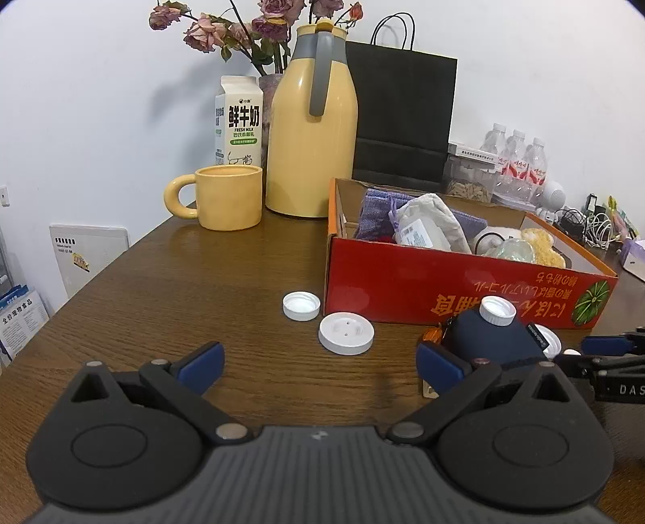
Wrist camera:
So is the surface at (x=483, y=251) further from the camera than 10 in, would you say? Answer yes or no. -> yes
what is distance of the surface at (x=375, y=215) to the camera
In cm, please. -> 29.6 cm
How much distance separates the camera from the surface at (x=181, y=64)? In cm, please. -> 54.9 cm
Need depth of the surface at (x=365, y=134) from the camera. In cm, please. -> 52.6 cm
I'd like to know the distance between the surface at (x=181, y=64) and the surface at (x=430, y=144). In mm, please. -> 607 mm
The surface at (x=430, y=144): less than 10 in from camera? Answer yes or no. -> no
